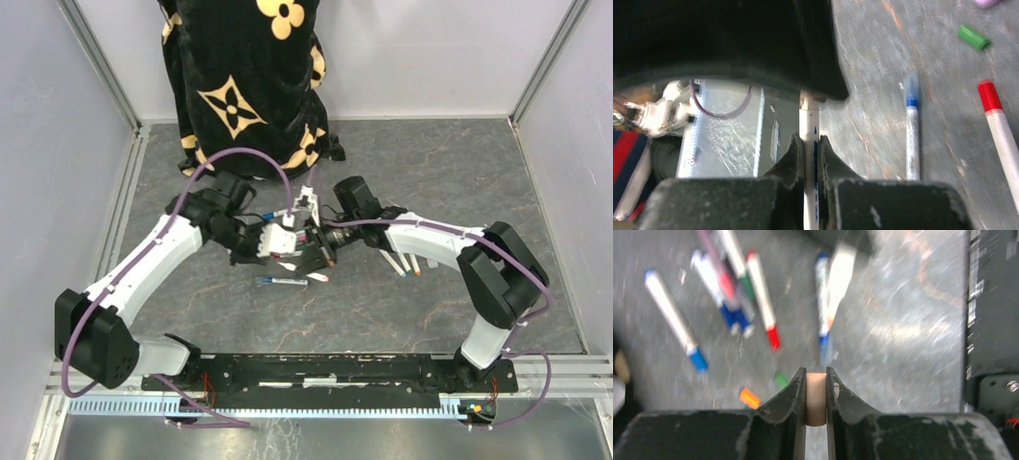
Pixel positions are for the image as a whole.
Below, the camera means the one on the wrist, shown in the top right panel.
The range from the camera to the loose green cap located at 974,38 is 0.202 meters.
